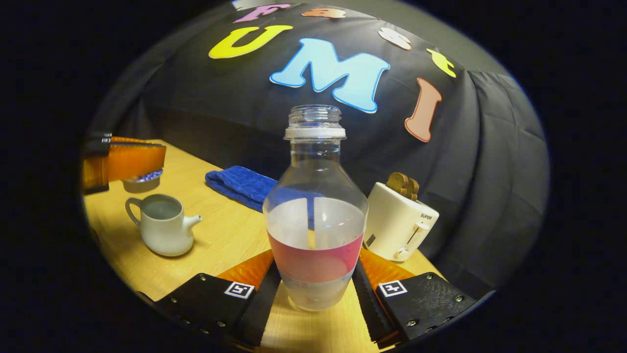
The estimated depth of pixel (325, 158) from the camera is 83 mm.
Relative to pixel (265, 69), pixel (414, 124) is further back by 77 mm.
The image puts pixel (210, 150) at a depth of 438 mm.
